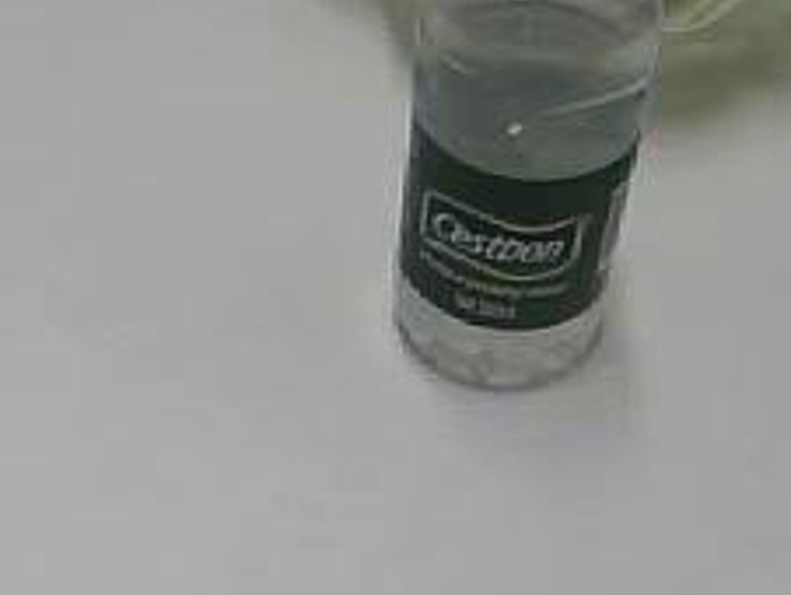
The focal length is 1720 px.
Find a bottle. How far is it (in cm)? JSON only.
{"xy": [544, 12], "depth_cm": 39.3}
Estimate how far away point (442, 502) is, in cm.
45.0
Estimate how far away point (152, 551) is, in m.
0.436
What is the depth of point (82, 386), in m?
0.474
